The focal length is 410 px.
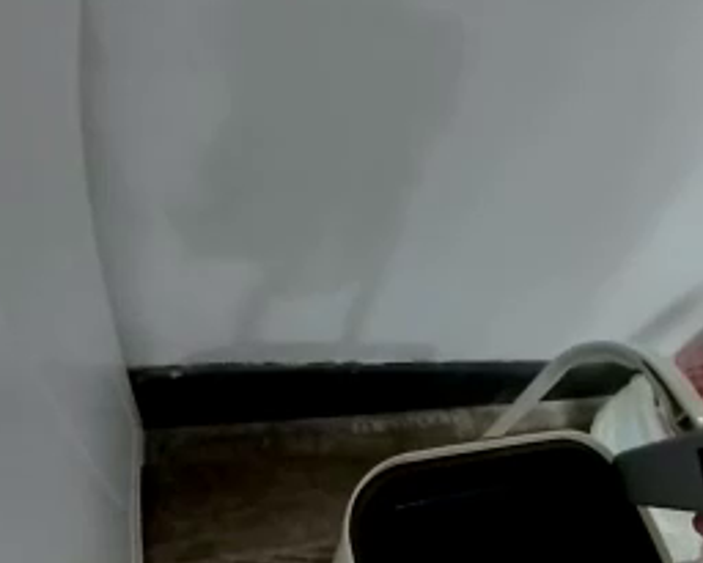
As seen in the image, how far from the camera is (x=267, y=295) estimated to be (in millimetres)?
341

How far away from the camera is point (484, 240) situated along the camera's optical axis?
0.335 meters

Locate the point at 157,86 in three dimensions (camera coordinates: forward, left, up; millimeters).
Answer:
(219, 104, 104)

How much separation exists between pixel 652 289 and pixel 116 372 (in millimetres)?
561

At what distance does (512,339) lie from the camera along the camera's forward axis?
450 millimetres

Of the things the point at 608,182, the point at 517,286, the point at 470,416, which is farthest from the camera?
the point at 470,416

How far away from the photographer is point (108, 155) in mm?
238

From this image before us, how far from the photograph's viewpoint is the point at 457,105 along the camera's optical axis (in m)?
0.252

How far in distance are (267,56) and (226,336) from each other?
0.227 m

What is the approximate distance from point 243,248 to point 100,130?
0.118 m

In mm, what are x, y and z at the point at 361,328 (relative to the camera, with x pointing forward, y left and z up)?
(391, -8, -43)

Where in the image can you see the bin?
(490, 514)

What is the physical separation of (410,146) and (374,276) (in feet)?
0.377

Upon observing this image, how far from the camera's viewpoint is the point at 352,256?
1.075 ft

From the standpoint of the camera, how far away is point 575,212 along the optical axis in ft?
1.067

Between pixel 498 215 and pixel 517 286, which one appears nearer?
pixel 498 215

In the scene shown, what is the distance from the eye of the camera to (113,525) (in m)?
0.266

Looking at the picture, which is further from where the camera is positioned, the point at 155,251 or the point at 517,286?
the point at 517,286
